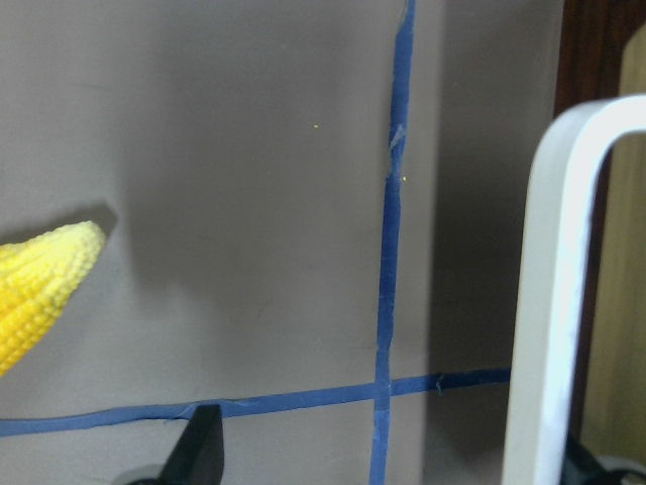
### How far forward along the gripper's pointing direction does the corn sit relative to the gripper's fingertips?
About 1.1 inches along the axis.

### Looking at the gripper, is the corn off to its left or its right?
Left, I think.

